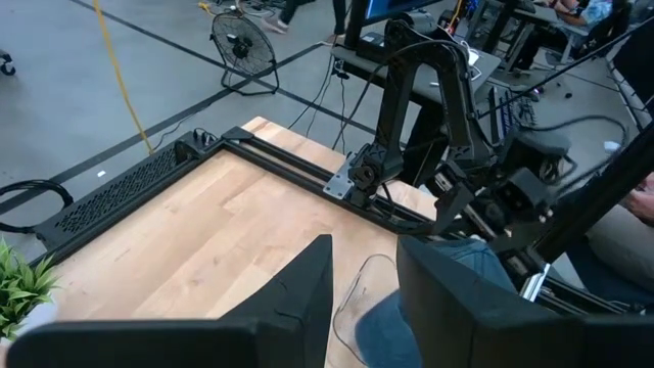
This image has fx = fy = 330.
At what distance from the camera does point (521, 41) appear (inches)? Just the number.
121.8
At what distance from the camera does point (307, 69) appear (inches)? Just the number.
128.8
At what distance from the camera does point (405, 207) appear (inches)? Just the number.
31.0
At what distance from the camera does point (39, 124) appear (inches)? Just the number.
78.0
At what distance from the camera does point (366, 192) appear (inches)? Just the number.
28.9
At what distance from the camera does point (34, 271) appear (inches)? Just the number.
16.3
